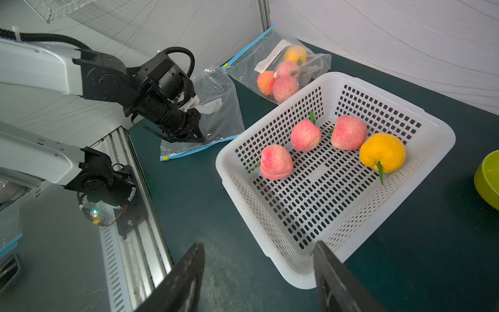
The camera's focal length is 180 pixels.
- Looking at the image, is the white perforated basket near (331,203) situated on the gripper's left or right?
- Right.
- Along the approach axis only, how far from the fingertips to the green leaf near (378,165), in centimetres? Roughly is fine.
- 23 cm.
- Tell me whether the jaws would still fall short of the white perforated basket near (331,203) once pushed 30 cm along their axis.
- No.
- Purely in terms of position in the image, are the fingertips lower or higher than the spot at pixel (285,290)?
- Higher.
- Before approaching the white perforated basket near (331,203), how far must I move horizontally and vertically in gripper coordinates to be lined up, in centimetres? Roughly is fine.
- 16 cm to the right, 16 cm down.
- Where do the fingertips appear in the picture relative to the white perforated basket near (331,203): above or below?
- Below.
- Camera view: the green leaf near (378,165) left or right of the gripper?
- Right.
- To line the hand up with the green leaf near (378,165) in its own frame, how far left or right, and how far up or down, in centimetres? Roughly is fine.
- 24 cm to the right, 8 cm down.
